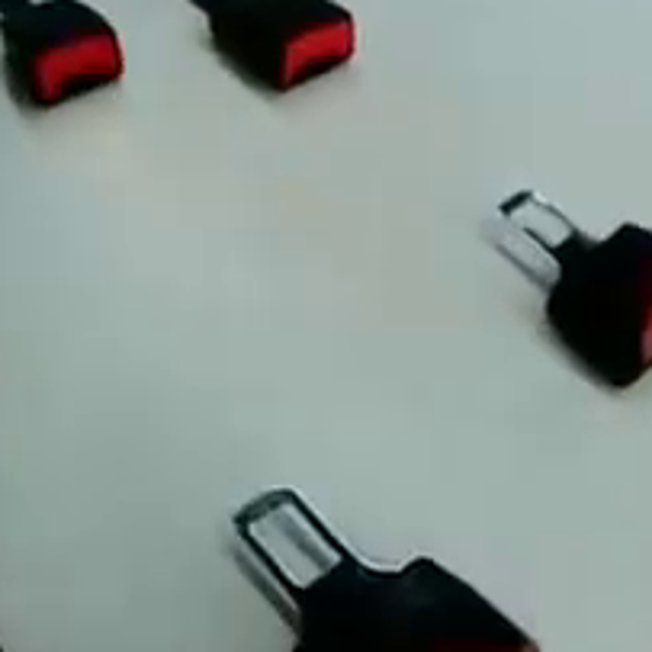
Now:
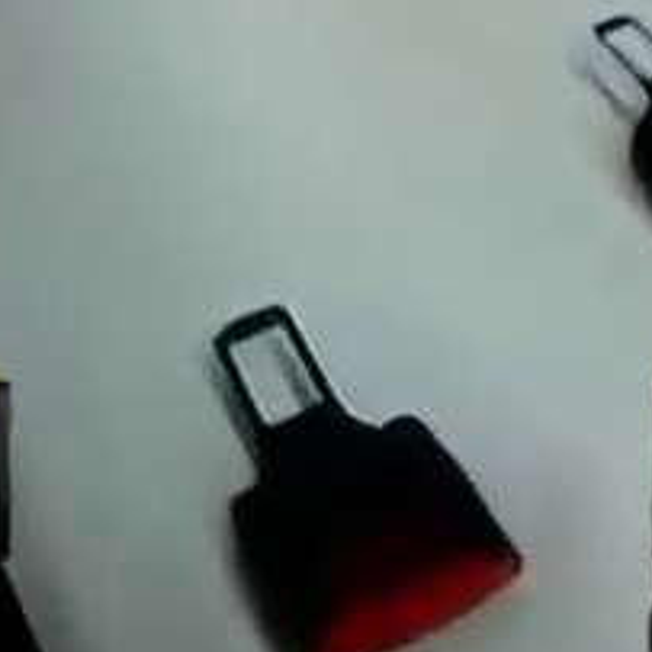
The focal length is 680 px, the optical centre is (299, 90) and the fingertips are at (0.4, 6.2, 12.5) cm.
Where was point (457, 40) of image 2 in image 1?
[378, 226]
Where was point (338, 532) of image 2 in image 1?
out of view
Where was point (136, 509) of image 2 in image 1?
out of view
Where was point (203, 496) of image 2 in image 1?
out of view
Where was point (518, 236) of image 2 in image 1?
[465, 396]
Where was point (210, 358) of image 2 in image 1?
[232, 537]
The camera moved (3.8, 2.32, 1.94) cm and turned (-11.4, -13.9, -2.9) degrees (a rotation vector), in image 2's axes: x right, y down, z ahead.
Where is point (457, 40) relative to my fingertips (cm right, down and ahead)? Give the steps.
Same point in image 1: (378, 226)
Lens distortion: small
With the camera's turn undone = (378, 226) rotated by (11.4, 13.9, 2.9) degrees = (546, 100)
Disparity in x = 546 - 457 = 89 px
Pixels from centre = 546 - 299 = 247 px
Depth = (focal length × move right - pixels from centre × move ahead) / disparity = (680 × 3.8 - 247 × 1.94) / 89 = (2584 - 479.18) / 89 = 2104.82 / 89 = 23.6 cm
Right of the camera = (x - centre x) × depth / focal length = (457 - 299) × 23.6 / 680 = 5.5 cm
Down from the camera = (y - centre y) × depth / focal length = (40 - 90) × 23.6 / 680 = -1.7 cm
From the fingertips = (right, down, depth) - fingertips = (5.5, -1.7, 23.6) - (0.4, 6.2, 12.5) = (5.1, -7.9, 11.1) cm
Would closing now pinch that exact spot? no
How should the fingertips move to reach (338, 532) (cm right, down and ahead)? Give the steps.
Same point in image 1: out of view, so can't triangulate
Depth ≈ 11.1 cm
Right of the camera ≈ 0.7 cm
Down from the camera ≈ 8.5 cm
From the fingertips = (right, down, depth) - fingertips = (0.7, 8.5, 11.1) - (0.4, 6.2, 12.5) = (0.3, 2.3, -1.4) cm
Would closing now pinch that exact spot? no
